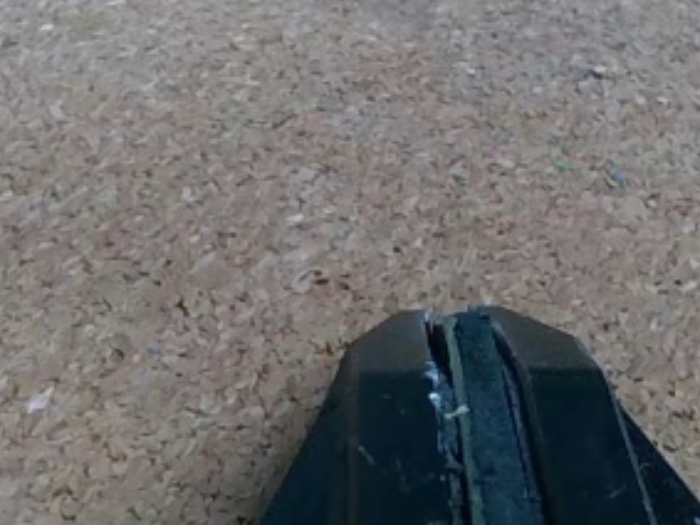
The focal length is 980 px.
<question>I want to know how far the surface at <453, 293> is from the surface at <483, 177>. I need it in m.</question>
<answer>0.022 meters</answer>
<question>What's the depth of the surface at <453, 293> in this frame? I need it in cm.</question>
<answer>11.9 centimeters</answer>
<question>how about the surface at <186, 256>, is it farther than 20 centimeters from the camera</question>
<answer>no</answer>
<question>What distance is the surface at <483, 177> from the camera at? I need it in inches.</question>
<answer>5.3 inches</answer>
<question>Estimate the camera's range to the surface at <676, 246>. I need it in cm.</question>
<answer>12.5 centimeters</answer>
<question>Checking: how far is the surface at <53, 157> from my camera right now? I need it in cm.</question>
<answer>13.6 centimeters</answer>
